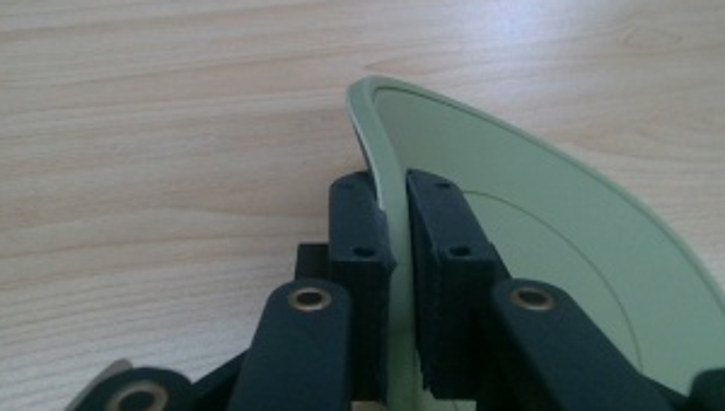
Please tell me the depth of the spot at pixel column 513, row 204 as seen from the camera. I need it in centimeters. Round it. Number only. 18
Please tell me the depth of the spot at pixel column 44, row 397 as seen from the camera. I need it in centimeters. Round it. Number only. 14
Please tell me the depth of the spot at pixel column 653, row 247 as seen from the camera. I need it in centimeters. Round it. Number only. 18
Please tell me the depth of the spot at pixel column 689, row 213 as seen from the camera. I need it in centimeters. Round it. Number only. 20
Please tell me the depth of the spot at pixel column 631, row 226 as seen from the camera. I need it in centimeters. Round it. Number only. 18
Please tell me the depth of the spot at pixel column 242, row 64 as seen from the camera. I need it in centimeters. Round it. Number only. 22
